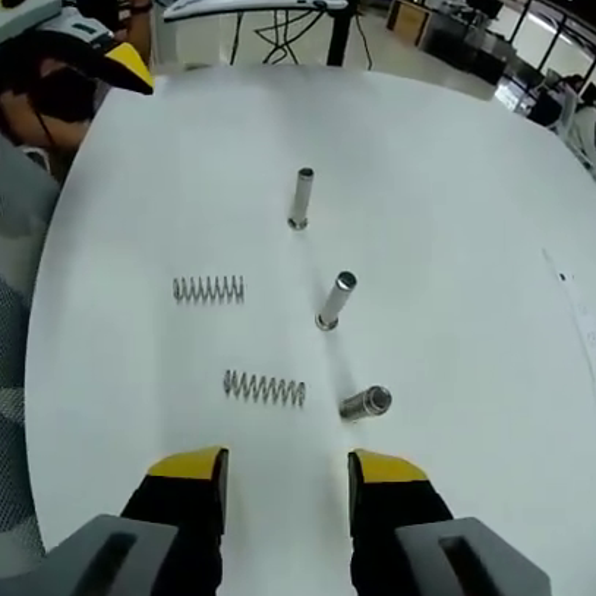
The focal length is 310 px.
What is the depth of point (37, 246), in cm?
24.1
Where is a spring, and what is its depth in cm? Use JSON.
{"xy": [255, 385], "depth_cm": 20.1}
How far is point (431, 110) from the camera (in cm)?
40.0
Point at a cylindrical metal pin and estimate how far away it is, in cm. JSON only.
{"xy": [325, 319], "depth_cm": 21.4}
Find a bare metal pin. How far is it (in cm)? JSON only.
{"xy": [303, 186], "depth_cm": 21.2}
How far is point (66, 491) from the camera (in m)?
0.155
